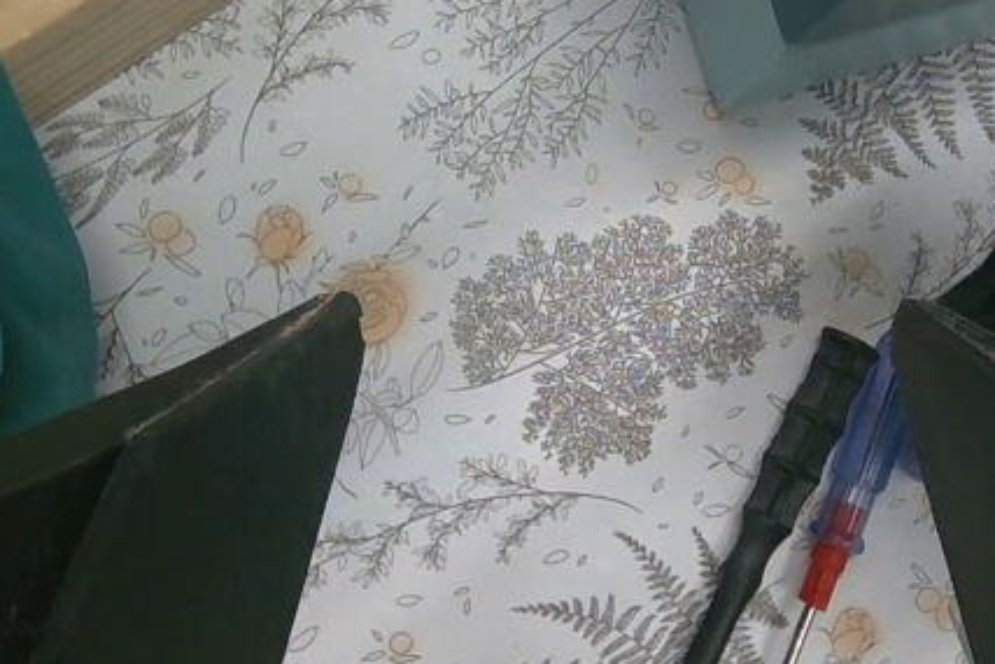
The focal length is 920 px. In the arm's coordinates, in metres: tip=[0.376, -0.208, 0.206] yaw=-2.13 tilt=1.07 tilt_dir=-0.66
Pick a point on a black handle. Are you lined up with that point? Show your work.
Black handle: pixel (809, 432)
Where the gripper would land, going straight down: (541, 349)
Error right in the image ~ 0.095 m
Error up in the image ~ -0.030 m
Image right, in the arm's axes = (cos(yaw), sin(yaw)) = (cos(-2.13), sin(-2.13)) = (-0.531, -0.848)
Image up, in the arm's axes = (-sin(yaw), cos(yaw)) = (0.848, -0.531)
Move = error right * image right + error up * image up = 0.095 * (-0.531, -0.848) + (-0.030) * (0.848, -0.531) = (-0.076, -0.065) m
Target = tip + move = (0.376, -0.208) + (-0.076, -0.065) = (0.300, -0.273) m
Distance to move = sqrt((-0.076)**2 + (-0.065)**2) = 0.100 m
Lined up (within 0.02 m)? 0.100 >= 0.02, so no
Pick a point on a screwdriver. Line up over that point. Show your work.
Screwdriver: pixel (872, 446)
Where the gripper would land, going straight down: (541, 349)
Error right in the image ~ 0.117 m
Error up in the image ~ -0.035 m
Image right, in the arm's axes = (cos(yaw), sin(yaw)) = (cos(-2.13), sin(-2.13)) = (-0.531, -0.848)
Image up, in the arm's axes = (-sin(yaw), cos(yaw)) = (0.848, -0.531)
Move = error right * image right + error up * image up = 0.117 * (-0.531, -0.848) + (-0.035) * (0.848, -0.531) = (-0.092, -0.081) m
Target = tip + move = (0.376, -0.208) + (-0.092, -0.081) = (0.284, -0.289) m
Distance to move = sqrt((-0.092)**2 + (-0.081)**2) = 0.123 m
Lined up before moving (within 0.02 m)? 0.123 >= 0.02, so no
